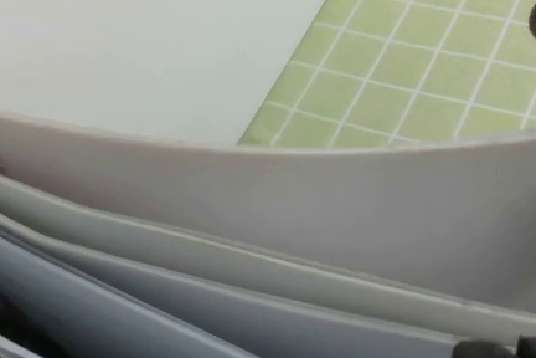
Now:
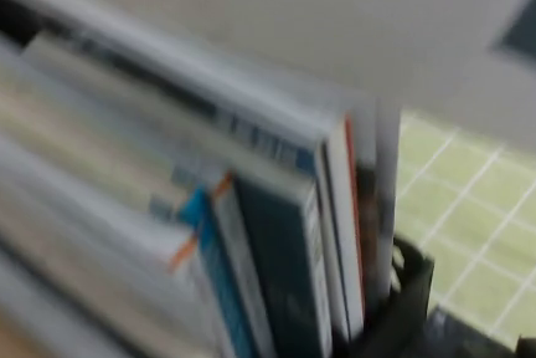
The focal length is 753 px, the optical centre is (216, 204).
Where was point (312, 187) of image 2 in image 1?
out of view
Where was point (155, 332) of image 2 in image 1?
out of view
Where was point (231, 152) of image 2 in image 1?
out of view
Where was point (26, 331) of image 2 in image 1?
out of view
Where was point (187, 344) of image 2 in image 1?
out of view
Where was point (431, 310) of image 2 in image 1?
out of view
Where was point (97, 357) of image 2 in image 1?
out of view
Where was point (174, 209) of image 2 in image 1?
out of view
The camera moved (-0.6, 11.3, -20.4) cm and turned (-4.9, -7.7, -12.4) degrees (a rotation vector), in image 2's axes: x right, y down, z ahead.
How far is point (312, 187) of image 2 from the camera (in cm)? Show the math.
In image 1: out of view, so can't triangulate
Depth ≈ 31.3 cm
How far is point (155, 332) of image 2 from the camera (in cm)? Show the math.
In image 1: out of view, so can't triangulate
Depth ≈ 29.9 cm
